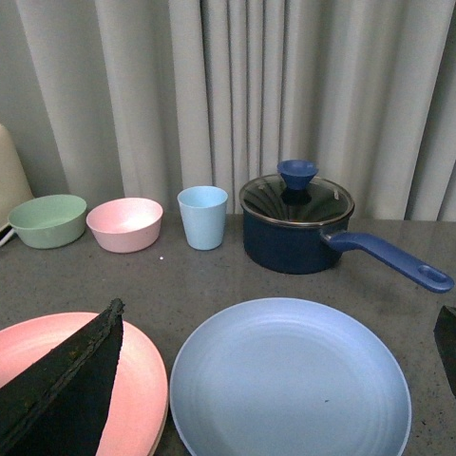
If this photo were placed immediately to the right of another photo, would the long handle be closer to the join than to this photo's outer edge?
[A] yes
[B] no
B

Is a leftward sweep from the image centre the one that risks meeting the long handle?
[A] yes
[B] no
B

